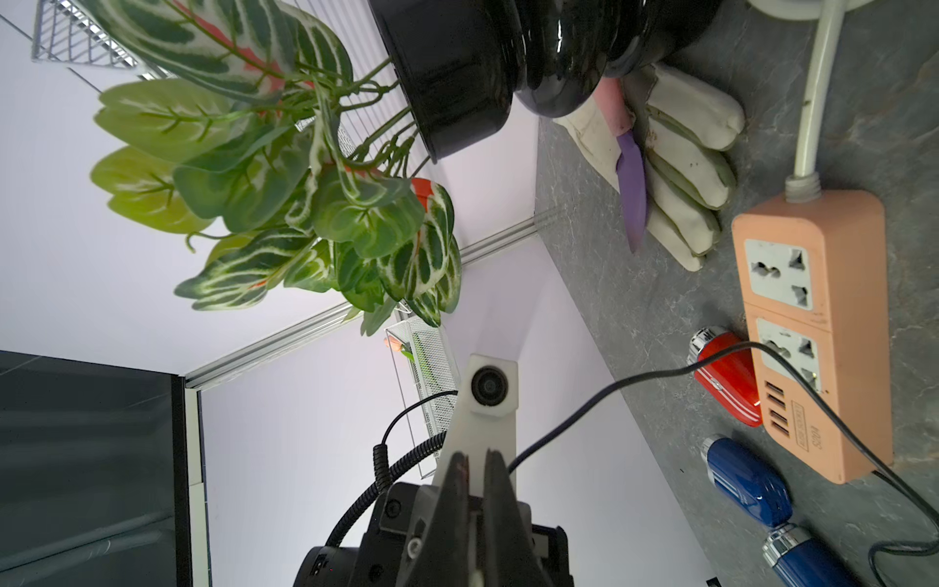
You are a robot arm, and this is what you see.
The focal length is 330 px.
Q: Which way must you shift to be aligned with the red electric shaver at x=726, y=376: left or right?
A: right
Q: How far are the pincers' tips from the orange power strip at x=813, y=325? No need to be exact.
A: roughly 20 centimetres
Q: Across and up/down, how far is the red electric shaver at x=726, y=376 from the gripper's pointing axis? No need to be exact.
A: right: 20 centimetres and down: 9 centimetres
